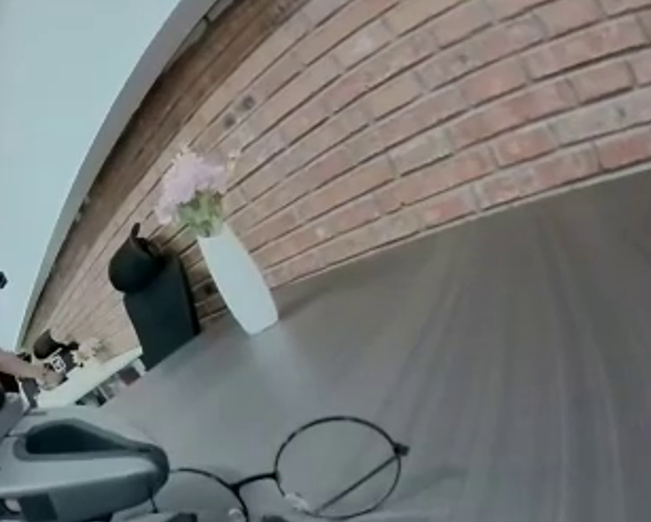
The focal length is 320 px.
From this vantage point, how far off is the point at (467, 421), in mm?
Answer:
166 mm or so.
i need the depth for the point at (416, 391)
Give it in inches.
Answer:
It's 8.3 in away.
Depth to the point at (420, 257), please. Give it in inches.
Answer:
Approximately 21.8 in.
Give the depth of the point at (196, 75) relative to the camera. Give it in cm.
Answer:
Somewhere near 79.3 cm.
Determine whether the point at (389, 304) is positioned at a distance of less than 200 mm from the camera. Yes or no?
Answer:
no
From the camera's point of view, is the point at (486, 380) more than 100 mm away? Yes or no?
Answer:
yes
